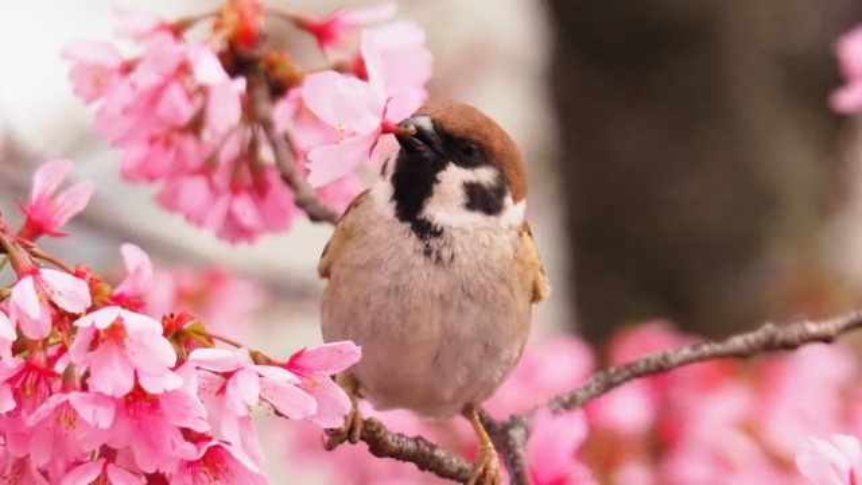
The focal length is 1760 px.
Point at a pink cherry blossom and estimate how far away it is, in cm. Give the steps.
Location: (349, 116)
Opposite edges: (325, 183), (371, 35)
Size in pixels = sqrt((371 - 325)^2 + (183 - 35)^2) = 155 px
Actual size: about 4.0 cm
Depth = focal length * actual size / size in pixels = 1760 * 4.0 / 155 = 45.4 cm
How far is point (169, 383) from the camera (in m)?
0.416
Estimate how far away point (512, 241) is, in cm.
57.2
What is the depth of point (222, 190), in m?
0.576
